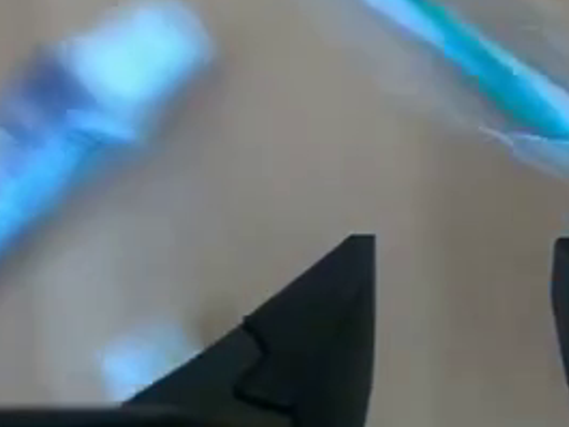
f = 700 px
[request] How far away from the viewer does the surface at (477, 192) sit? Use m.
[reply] 0.132 metres.
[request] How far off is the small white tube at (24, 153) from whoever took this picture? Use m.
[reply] 0.152 metres.
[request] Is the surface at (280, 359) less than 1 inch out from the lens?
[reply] No.
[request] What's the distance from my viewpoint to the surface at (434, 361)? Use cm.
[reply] 13.8 centimetres.
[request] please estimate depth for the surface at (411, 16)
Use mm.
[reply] 135 millimetres.
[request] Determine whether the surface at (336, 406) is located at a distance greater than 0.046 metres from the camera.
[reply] Yes.
